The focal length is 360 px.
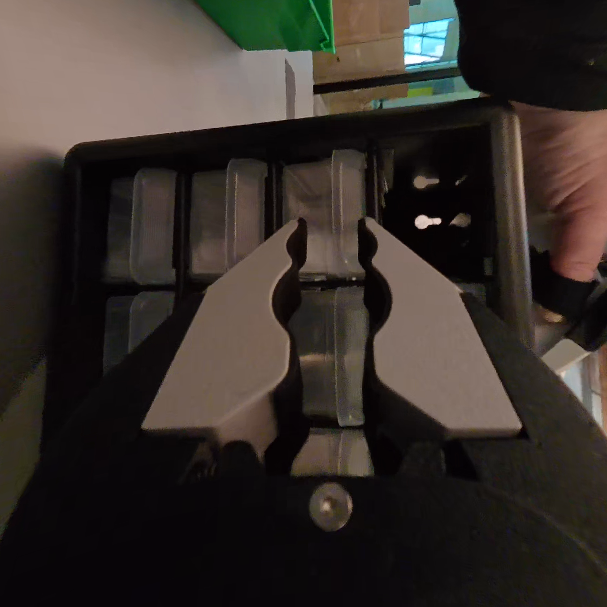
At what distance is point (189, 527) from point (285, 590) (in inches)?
0.57

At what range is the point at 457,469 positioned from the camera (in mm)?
65

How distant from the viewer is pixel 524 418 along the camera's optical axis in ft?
0.213

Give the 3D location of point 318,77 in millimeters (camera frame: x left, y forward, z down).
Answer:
(-173, 3348, -2293)

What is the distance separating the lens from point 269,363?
0.078 meters

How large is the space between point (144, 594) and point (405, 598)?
3.0cm

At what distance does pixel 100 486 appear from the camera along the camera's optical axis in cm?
6.2

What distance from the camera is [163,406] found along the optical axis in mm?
72

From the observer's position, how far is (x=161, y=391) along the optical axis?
7.4cm

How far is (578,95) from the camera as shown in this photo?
5.20 inches

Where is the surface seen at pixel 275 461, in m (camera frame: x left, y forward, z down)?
(0.010, 0.162, 0.063)

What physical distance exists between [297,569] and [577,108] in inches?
7.46

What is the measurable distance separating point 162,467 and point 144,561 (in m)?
0.014

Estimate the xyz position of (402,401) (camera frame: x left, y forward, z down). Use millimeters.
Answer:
(-19, 69, 18)

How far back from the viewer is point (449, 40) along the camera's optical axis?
4249mm

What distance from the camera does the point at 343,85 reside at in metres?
1.678
